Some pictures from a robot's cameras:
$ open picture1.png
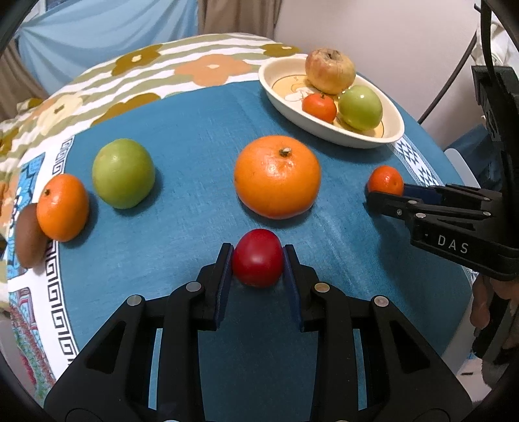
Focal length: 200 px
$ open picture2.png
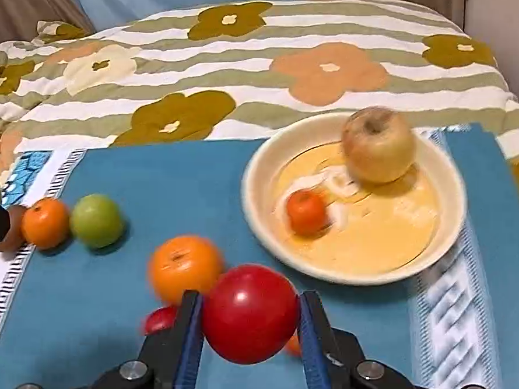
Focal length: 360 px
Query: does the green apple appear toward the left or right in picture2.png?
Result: left
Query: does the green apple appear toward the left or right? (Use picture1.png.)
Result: right
